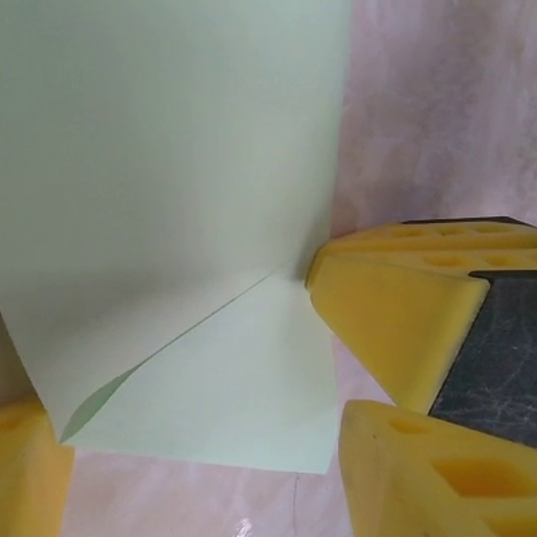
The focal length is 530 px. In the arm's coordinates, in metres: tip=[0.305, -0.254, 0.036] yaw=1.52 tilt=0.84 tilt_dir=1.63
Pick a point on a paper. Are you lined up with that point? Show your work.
Paper: pixel (139, 60)
Spot straight below the gripper: (132, 374)
Error right in the picture ≈ 0.006 m
Error up in the picture ≈ 0.060 m
Picture right, in the arm's axes = (cos(yaw), sin(yaw)) = (cos(1.52), sin(1.52)) = (0.051, 0.999)
Picture up, in the arm's axes = (-sin(yaw), cos(yaw)) = (-0.999, 0.051)
Move = error right × picture right + error up × picture up = 0.006 × (0.051, 0.999) + 0.060 × (-0.999, 0.051) = (-0.060, 0.009) m
Goal = tip + move = (0.305, -0.254) + (-0.060, 0.009) = (0.245, -0.245) m
Distance to move = √((-0.060)² + 0.009²) = 0.061 m
Lined up (within 0.02 m)? 0.061 ≥ 0.02, so no
